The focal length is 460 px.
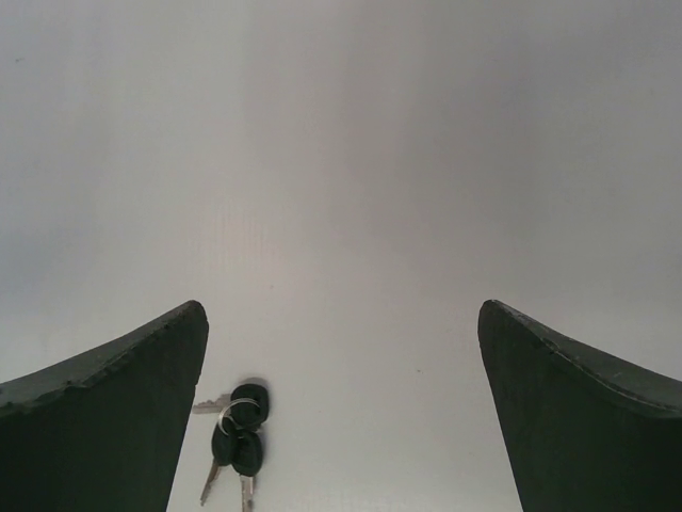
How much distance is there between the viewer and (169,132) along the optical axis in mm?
299

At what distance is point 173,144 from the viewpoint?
29.7 centimetres

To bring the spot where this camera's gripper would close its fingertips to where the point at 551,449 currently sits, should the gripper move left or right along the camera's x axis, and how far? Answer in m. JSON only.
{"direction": "right", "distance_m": 0.045}

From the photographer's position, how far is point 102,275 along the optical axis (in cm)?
31.0

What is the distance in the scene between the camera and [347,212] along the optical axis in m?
0.242

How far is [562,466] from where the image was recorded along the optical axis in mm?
92

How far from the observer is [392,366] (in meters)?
0.223

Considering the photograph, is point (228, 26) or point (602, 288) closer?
point (602, 288)

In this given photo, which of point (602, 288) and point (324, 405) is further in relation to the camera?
point (324, 405)

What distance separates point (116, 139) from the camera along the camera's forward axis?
0.319 metres

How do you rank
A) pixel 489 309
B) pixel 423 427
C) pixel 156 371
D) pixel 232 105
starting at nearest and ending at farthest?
pixel 156 371 < pixel 489 309 < pixel 423 427 < pixel 232 105

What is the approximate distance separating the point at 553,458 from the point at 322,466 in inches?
6.30

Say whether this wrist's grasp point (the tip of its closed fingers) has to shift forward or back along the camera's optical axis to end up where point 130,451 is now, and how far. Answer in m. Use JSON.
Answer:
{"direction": "back", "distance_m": 0.052}

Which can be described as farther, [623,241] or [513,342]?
[623,241]

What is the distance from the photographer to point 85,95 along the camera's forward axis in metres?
0.338

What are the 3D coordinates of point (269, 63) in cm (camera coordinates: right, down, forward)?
(-4.3, -11.5, 27.3)

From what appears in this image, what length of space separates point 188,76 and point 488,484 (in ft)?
0.952

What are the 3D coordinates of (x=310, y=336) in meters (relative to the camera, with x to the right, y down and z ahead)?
(-0.016, 0.042, 0.243)

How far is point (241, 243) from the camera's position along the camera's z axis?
0.267m

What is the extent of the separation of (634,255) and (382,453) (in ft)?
0.470

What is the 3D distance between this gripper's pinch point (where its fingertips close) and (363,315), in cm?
8.4

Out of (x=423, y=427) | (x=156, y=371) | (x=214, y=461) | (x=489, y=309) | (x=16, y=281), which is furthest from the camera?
(x=16, y=281)

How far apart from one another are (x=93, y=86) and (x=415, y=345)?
0.978ft

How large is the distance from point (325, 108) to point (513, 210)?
0.379 ft

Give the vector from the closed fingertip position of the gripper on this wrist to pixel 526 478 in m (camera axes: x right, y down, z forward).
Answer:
(0.046, 0.036, -0.038)

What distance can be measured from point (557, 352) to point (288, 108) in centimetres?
21.2

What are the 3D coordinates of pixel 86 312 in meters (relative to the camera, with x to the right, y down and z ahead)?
(-0.174, 0.038, 0.312)
